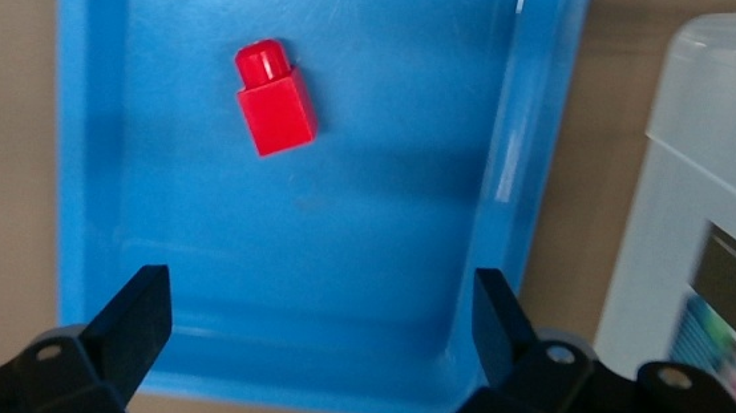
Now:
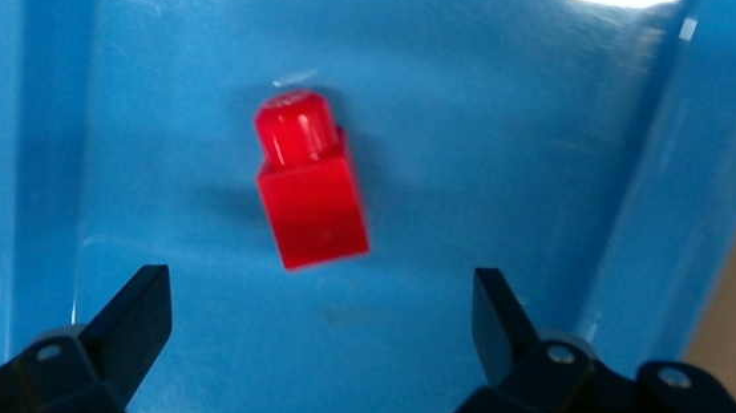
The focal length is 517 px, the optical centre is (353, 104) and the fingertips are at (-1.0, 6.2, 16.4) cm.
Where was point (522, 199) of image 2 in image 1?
[425, 107]
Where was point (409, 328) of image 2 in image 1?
[355, 210]
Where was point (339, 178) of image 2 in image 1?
[289, 90]
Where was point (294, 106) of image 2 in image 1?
[258, 46]
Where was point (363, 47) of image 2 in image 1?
[306, 9]
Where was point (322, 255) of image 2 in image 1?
[282, 145]
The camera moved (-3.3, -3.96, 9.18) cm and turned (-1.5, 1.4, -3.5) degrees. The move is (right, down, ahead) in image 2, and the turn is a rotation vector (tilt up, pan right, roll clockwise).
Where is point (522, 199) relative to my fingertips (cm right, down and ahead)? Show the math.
Same point in image 1: (425, 107)
Lens distortion: small
Without the rotation = (425, 107) rotated by (1.5, -1.4, 3.5) degrees = (412, 97)
Parallax in x = 412 - 522 = -110 px
Pixels from centre = 412 - 353 = 59 px
Depth = (focal length * move right - pixels from centre * move ahead) / parallax = (517 * (-3.3) - 59 * 9.18) / (-110) = (-1706.1 - 541.62) / (-110) = -2247.72 / (-110) = 20.4 cm
Right of the camera = (x - centre x) * depth / focal length = (522 - 353) * 20.4 / 517 = 6.7 cm
Down from the camera = (y - centre y) * depth / focal length = (199 - 104) * 20.4 / 517 = 3.7 cm
From the fingertips = (right, down, depth) - fingertips = (6.7, 3.7, 20.4) - (-1.0, 6.2, 16.4) = (7.7, -2.5, 4.0) cm
Between the fingers? no
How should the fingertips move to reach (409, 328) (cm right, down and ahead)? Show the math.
Same point in image 1: (355, 210)
Lens distortion: small
Without the rotation = (355, 210) rotated by (1.5, -1.4, 3.5) degrees = (336, 196)
Parallax in y = 196 - 328 = -132 px
Pixels from centre = 196 - 104 = 92 px
Depth = (focal length * move down - pixels from centre * move ahead) / parallax = (517 * (-3.96) - 92 * 9.18) / (-132) = (-2047.32 - 844.56) / (-132) = -2891.88 / (-132) = 21.9 cm
Right of the camera = (x - centre x) * depth / focal length = (409 - 353) * 21.9 / 517 = 2.4 cm
Down from the camera = (y - centre y) * depth / focal length = (328 - 104) * 21.9 / 517 = 9.5 cm
From the fingertips = (right, down, depth) - fingertips = (2.4, 9.5, 21.9) - (-1.0, 6.2, 16.4) = (3.4, 3.3, 5.5) cm
Between the fingers? no
